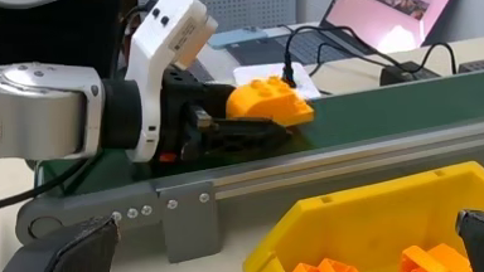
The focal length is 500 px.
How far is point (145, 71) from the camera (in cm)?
31.4
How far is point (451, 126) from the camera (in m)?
0.411
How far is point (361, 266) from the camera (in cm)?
36.0
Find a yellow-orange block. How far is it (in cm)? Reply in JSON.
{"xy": [272, 100], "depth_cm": 37.5}
